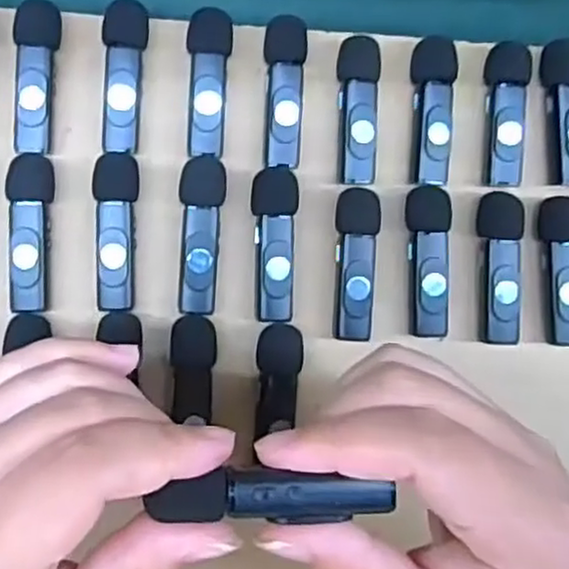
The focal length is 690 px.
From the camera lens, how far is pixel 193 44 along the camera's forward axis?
0.28 meters

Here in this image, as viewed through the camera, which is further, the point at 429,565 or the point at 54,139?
the point at 54,139

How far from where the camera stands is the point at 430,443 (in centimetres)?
18.7

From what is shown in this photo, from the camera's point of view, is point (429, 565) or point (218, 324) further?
point (218, 324)

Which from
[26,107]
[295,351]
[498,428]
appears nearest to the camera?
[498,428]

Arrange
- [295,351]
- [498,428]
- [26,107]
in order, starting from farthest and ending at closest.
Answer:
[295,351], [26,107], [498,428]

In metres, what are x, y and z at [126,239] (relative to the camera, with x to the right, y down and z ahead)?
(-0.065, -0.019, 0.278)

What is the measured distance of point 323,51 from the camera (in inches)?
12.03

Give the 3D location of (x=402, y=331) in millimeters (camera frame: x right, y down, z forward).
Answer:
(51, 19, 315)

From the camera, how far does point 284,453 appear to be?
0.640ft

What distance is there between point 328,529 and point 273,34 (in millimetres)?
198

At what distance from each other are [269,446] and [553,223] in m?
0.19

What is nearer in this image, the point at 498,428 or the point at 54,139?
the point at 498,428

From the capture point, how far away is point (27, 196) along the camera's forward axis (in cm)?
27.0

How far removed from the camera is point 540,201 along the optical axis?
1.055 feet

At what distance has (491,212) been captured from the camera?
313 mm

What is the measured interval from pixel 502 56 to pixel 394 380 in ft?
0.60

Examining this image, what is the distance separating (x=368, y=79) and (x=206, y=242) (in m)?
0.10

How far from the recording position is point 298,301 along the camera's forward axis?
12.32 inches

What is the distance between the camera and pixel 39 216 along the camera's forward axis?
0.893ft

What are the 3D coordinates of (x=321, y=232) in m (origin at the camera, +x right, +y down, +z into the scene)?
(0.016, -0.024, 0.311)

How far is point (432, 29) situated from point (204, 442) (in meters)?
0.22
